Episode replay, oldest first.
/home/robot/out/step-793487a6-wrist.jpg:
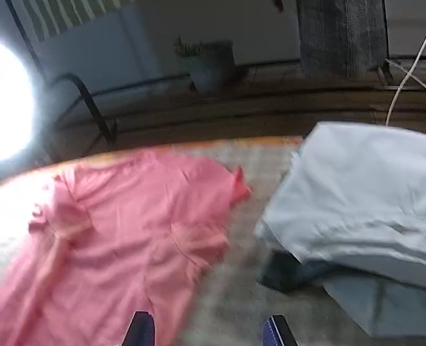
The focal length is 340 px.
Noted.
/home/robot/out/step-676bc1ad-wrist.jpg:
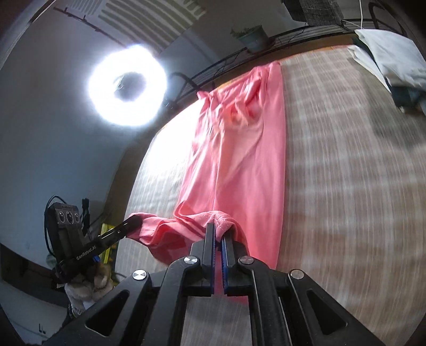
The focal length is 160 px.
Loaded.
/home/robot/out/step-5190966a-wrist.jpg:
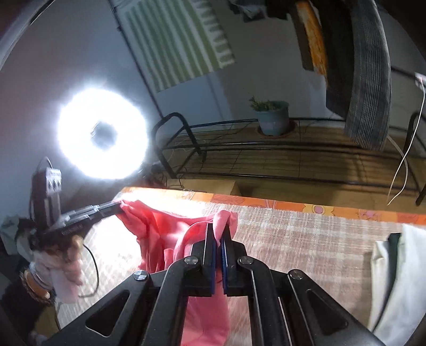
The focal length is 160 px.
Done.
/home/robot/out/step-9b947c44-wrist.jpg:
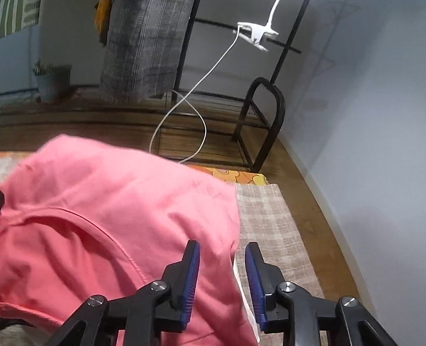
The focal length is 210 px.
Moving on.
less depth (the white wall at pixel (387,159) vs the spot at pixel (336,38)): the white wall at pixel (387,159)
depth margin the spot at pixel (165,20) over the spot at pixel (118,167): 22.2 centimeters
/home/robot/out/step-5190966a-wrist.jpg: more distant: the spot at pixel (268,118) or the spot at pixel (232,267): the spot at pixel (268,118)
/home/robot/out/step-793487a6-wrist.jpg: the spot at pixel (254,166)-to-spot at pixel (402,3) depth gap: 56.3 centimeters
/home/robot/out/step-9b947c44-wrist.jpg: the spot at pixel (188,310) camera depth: 6.9 centimeters
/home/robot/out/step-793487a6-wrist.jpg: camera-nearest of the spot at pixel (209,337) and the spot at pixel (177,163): the spot at pixel (209,337)
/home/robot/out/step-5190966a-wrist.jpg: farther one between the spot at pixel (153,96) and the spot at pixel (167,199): the spot at pixel (153,96)
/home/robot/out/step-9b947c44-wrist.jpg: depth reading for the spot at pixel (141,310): 5.8 centimeters
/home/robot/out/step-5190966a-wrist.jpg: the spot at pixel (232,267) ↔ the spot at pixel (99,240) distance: 49.7 centimeters
